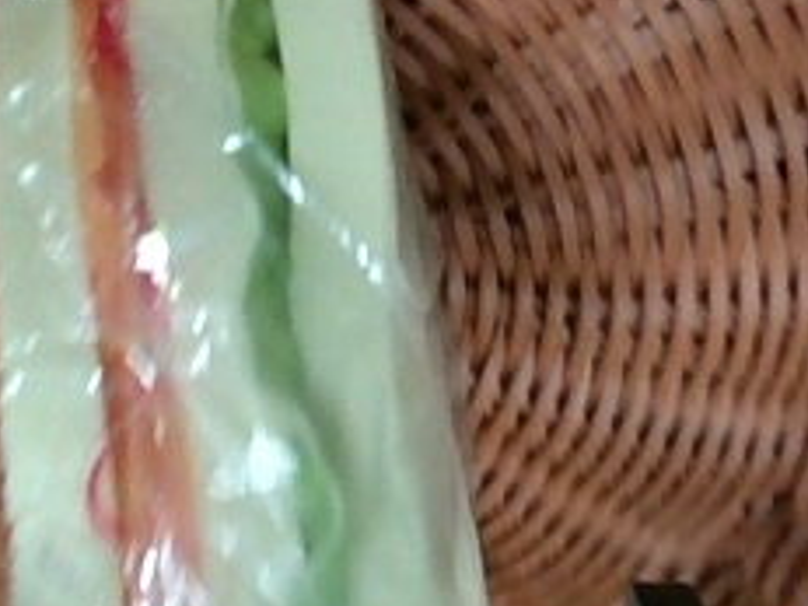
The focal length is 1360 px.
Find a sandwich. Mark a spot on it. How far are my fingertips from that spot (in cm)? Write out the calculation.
Where the fingertips would meet: at (234, 601), depth ≈ 16.3 cm
Sandwich: at (243, 551), depth ≈ 14.6 cm
Ahead = object depth - fingertip depth = 14.6 - 16.3 = -1.7 cm
Right of the fingertips ≈ 0.2 cm
Down from the fingertips ≈ -1.1 cm
Distance = √(ahead² + right² + down²) = √((-1.7)² + 0.2² + (-1.1)²) = 2.0 cm
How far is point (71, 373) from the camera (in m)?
0.154
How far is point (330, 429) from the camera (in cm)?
15.2
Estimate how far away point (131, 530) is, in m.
0.148
